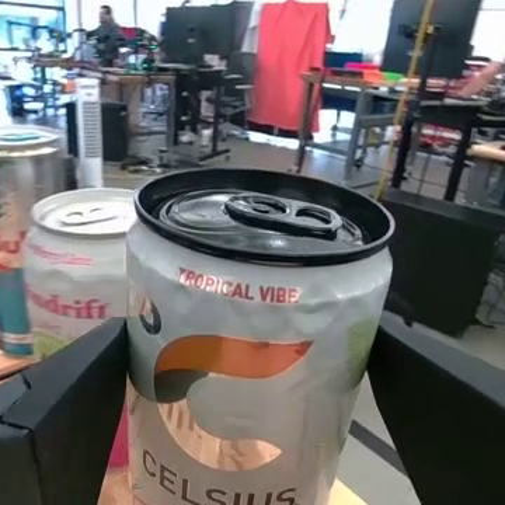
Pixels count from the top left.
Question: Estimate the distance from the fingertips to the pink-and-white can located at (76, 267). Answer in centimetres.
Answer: 8.7 cm

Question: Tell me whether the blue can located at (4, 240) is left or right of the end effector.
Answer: Left

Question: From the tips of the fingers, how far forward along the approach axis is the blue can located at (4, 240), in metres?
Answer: 0.144 m

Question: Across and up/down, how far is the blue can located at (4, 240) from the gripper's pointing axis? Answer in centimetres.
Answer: 12.5 cm to the left / 2.6 cm down

